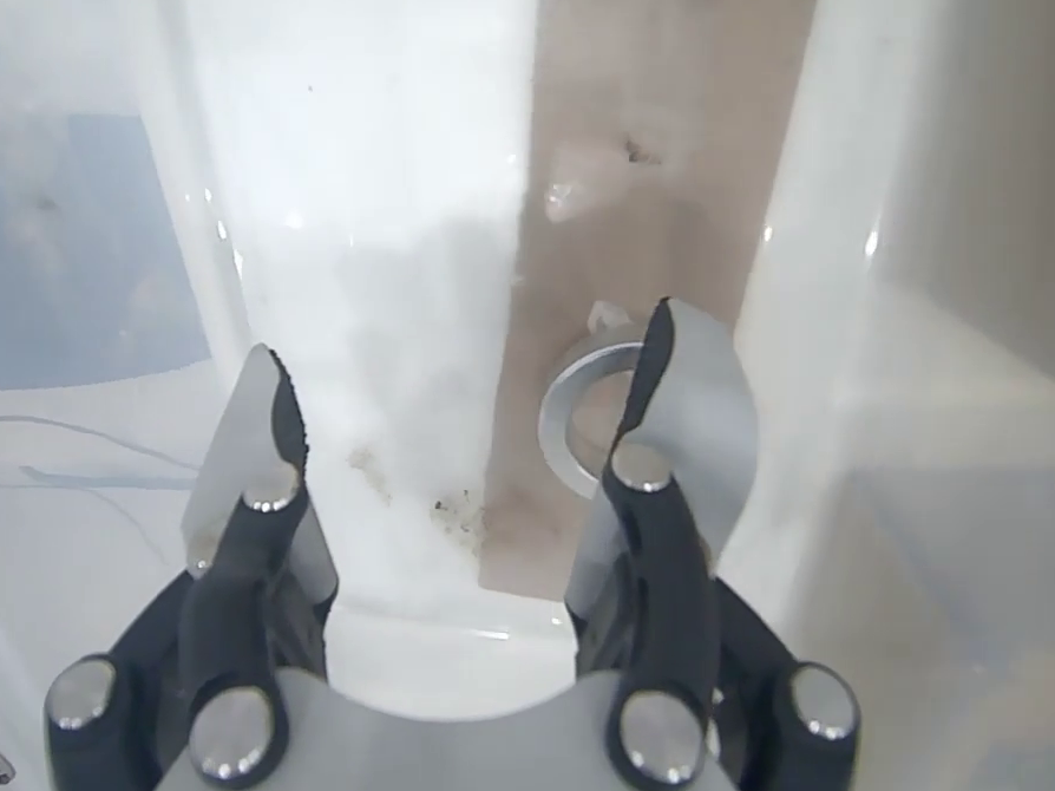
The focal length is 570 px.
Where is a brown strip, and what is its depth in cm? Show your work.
Location: (672, 109)
Edge pixels: (524, 189), (766, 212)
Size in pixels = √((766 - 524)² + (212 - 189)²) = 243 px
Real size ≈ 5.7 cm
Depth = focal length × real size / size in pixels = 570 × 5.7 / 243 = 13.4 cm
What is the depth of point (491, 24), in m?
0.126
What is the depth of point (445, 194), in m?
0.144
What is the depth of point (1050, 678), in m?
0.084
